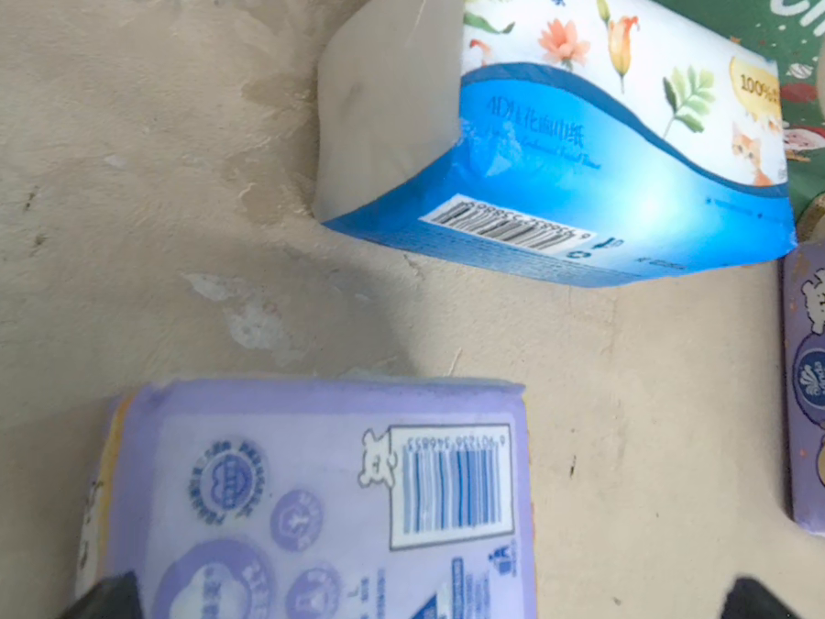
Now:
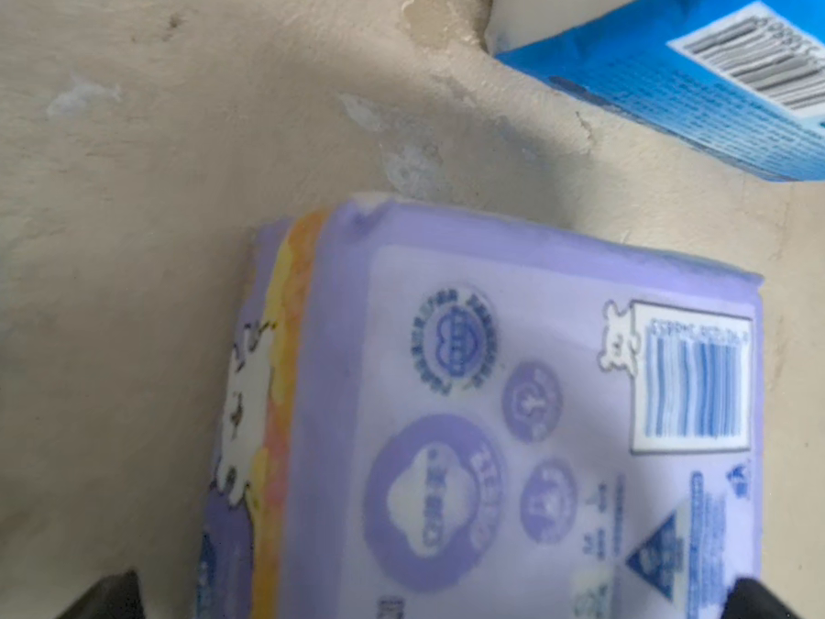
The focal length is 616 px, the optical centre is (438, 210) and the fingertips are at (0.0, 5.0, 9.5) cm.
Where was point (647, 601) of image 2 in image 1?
out of view
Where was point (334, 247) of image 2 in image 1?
[134, 420]
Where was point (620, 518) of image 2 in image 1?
[382, 604]
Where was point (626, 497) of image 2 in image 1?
[388, 586]
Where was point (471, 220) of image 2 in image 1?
[245, 383]
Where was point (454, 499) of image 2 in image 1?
[228, 605]
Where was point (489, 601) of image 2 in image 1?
out of view
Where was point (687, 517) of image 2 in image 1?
[448, 597]
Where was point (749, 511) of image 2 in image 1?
[517, 585]
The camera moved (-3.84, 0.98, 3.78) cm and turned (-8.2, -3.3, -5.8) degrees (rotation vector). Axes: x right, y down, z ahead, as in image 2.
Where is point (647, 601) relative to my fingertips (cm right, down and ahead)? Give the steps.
Match in image 1: out of view, so can't triangulate
Estimated depth ≈ 9.6 cm
Right of the camera ≈ 3.3 cm
Down from the camera ≈ 5.7 cm
From the fingertips = (right, down, depth) - fingertips = (3.3, 5.7, 9.6) - (0.0, 5.0, 9.5) = (3.3, 0.7, 0.1) cm
Would the fingertips close on that exact spot? maybe
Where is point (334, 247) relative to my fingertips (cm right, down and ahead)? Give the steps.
Match in image 1: (134, 420)
Lens distortion: small
Corrected for the turn = (134, 420) rotated by (8.2, 3.3, 5.8) degrees = (172, 294)
Disparity in x = 172 - 334 = -162 px
Pixels from centre = 172 - 438 = -266 px
Depth = (focal length × move right - pixels from centre × move ahead) / disparity = (616 × (-3.84) - (-266) × 3.78) / (-162) = (-2365.44 - (-1005.48)) / (-162) = -1359.96 / (-162) = 8.4 cm
Right of the camera = (x - centre x) × depth / focal length = (334 - 438) × 8.4 / 616 = -1.4 cm
Down from the camera = (y - centre y) × depth / focal length = (247 - 210) × 8.4 / 616 = 0.5 cm
From the fingertips = (right, down, depth) - fingertips = (-1.4, 0.5, 8.4) - (0.0, 5.0, 9.5) = (-1.4, -4.5, -1.1) cm
Would the fingertips close on that exact spot? no
